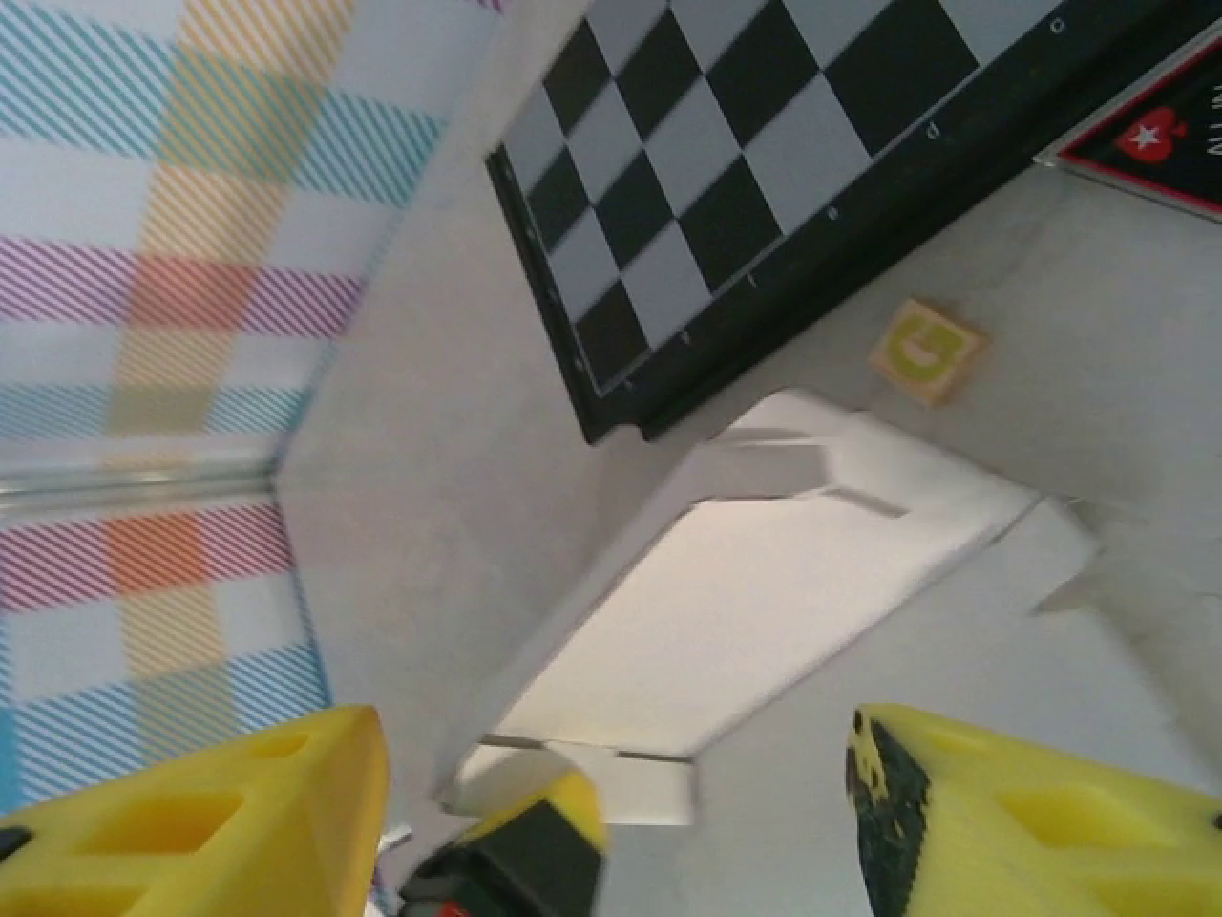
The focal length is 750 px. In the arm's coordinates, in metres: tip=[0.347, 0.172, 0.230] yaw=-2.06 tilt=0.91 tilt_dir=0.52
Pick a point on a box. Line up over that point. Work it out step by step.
Box: pixel (764, 595)
Where the gripper would land: (1117, 552)
Error right in the picture ≈ -0.091 m
Error up in the picture ≈ -0.017 m
Picture right, in the arm's axes = (cos(yaw), sin(yaw)) = (cos(-2.06), sin(-2.06)) = (-0.470, -0.883)
Picture up, in the arm's axes = (-sin(yaw), cos(yaw)) = (0.883, -0.470)
Move = error right × picture right + error up × picture up = -0.091 × (-0.470, -0.883) + (-0.017) × (0.883, -0.470) = (0.028, 0.088) m
Goal = tip + move = (0.347, 0.172) + (0.028, 0.088) = (0.375, 0.260) m
Distance to move = √(0.028² + 0.088²) = 0.092 m
Already lined up (within 0.02 m)? 0.092 ≥ 0.02, so no
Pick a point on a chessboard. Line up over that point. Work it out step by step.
Chessboard: pixel (764, 151)
Where the gripper would land: (1117, 552)
Error right in the picture ≈ -0.101 m
Error up in the picture ≈ 0.145 m
Picture right, in the arm's axes = (cos(yaw), sin(yaw)) = (cos(-2.06), sin(-2.06)) = (-0.470, -0.883)
Picture up, in the arm's axes = (-sin(yaw), cos(yaw)) = (0.883, -0.470)
Move = error right × picture right + error up × picture up = -0.101 × (-0.470, -0.883) + 0.145 × (0.883, -0.470) = (0.176, 0.021) m
Goal = tip + move = (0.347, 0.172) + (0.176, 0.021) = (0.523, 0.193) m
Distance to move = √(0.176² + 0.021²) = 0.177 m
Already lined up (within 0.02 m)? 0.177 ≥ 0.02, so no
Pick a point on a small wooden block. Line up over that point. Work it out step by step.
Small wooden block: pixel (930, 350)
Where the gripper would land: (1117, 552)
Error right in the picture ≈ -0.052 m
Error up in the picture ≈ 0.068 m
Picture right, in the arm's axes = (cos(yaw), sin(yaw)) = (cos(-2.06), sin(-2.06)) = (-0.470, -0.883)
Picture up, in the arm's axes = (-sin(yaw), cos(yaw)) = (0.883, -0.470)
Move = error right × picture right + error up × picture up = -0.052 × (-0.470, -0.883) + 0.068 × (0.883, -0.470) = (0.084, 0.014) m
Goal = tip + move = (0.347, 0.172) + (0.084, 0.014) = (0.431, 0.186) m
Distance to move = √(0.084² + 0.014²) = 0.085 m
Already lined up (within 0.02 m)? 0.085 ≥ 0.02, so no
